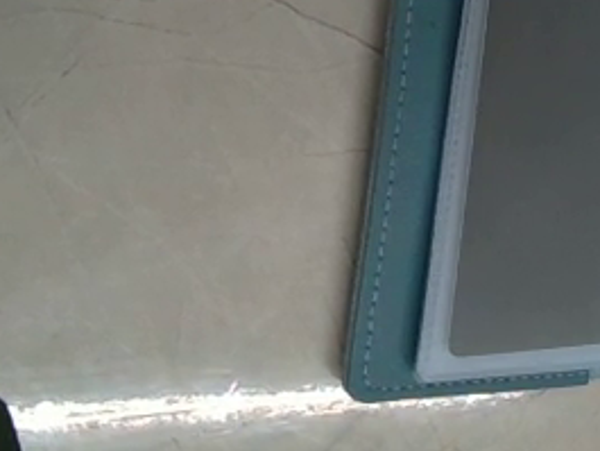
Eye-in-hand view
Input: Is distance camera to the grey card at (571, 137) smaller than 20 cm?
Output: Yes.
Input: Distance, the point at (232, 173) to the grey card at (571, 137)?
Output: 6.7 cm.
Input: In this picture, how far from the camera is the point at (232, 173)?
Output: 16.5 cm.
